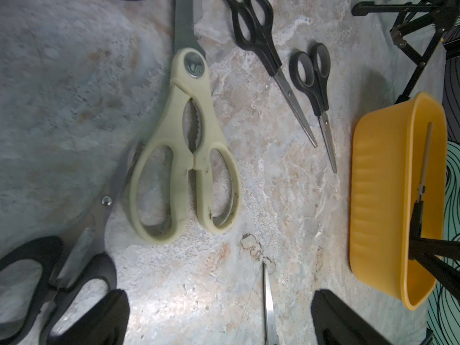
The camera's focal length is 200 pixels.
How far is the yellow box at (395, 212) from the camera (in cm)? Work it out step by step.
Real span: about 21.0 cm
Edge pixels: (392, 296), (401, 103)
Span in pixels = sqrt((401 - 392)^2 + (296 - 103)^2) = 193 px
Depth = focal length * real span / span in pixels = 200 * 21.0 / 193 = 21.8 cm
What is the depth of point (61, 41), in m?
0.107
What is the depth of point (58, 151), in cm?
10.8
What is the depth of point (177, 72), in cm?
13.0
